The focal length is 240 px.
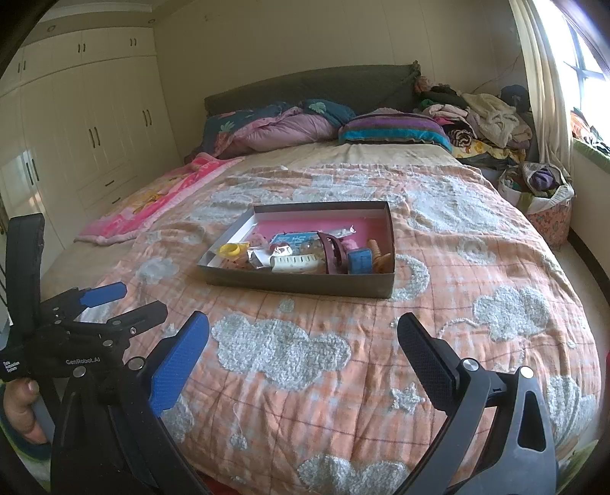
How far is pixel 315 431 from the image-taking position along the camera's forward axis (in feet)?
0.57

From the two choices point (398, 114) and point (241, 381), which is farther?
point (398, 114)

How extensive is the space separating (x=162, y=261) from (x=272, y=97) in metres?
2.07

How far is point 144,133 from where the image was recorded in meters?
2.03

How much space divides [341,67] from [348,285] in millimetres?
2271

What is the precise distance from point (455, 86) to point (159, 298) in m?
2.52

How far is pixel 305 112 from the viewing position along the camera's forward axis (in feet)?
4.28

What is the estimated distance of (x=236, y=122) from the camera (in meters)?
1.30

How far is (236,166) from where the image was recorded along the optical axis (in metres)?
1.19

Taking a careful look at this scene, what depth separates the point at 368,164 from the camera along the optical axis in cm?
76.5

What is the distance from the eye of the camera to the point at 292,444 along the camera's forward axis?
16.8 centimetres

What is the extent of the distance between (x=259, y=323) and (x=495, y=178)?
174.3cm

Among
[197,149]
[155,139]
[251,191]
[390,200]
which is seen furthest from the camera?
[155,139]

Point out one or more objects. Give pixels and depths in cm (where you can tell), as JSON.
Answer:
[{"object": "small blue box", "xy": [360, 261], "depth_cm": 29.9}, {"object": "shallow dark box", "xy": [297, 284], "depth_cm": 31.2}, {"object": "maroon hair band", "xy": [332, 248]}]

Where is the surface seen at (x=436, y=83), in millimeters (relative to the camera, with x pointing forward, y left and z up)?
(1433, -1191, 1491)

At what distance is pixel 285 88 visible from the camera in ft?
6.01

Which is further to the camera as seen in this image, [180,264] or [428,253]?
[180,264]

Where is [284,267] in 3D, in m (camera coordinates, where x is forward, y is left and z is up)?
(0.314, 0.026, -0.023)
